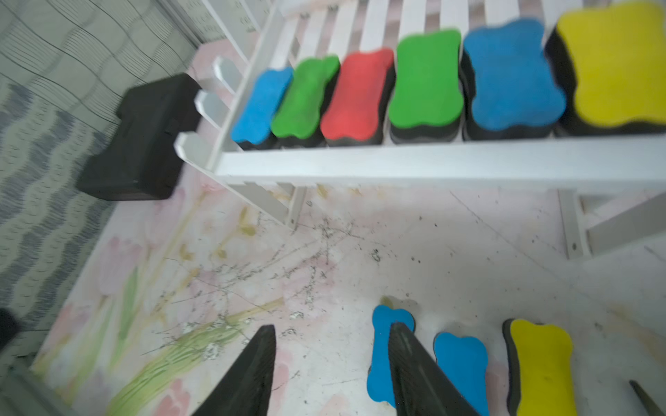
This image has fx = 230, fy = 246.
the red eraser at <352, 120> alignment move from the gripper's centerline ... 1 centimeter to the right and 7 centimeters up.
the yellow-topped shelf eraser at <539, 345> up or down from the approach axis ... Go down.
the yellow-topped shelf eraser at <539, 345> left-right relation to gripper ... Right.
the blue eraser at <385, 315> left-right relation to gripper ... Right.
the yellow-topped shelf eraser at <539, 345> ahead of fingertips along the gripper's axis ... 5 centimeters.
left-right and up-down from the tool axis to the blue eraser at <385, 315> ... It's 5 centimeters right and 10 centimeters down.
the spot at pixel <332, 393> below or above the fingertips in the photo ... Below.
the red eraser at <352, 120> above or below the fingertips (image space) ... Above.
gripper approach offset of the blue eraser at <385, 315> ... 9 centimeters.
